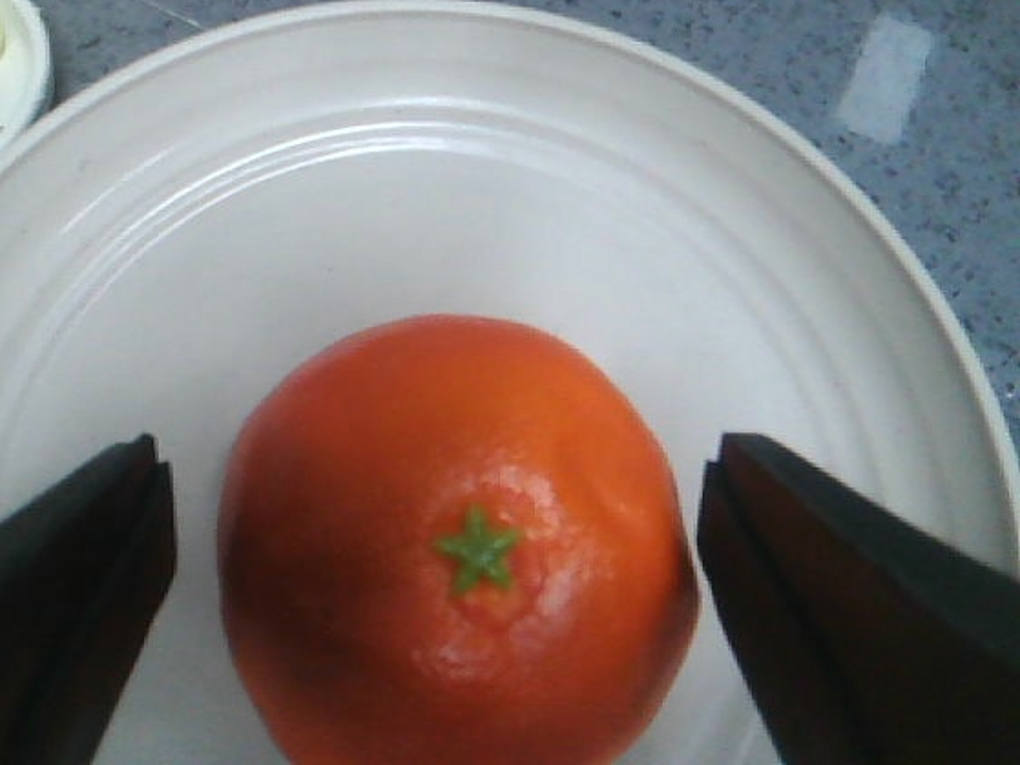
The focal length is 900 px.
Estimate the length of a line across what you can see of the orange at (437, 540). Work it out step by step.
Actual size ≈ 6.2 cm
Edges: (219, 540), (685, 540)
Size in pixels = 685 − 219 = 466 px
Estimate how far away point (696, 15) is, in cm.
21.9
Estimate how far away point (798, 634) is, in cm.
9.2
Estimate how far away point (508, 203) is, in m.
0.187
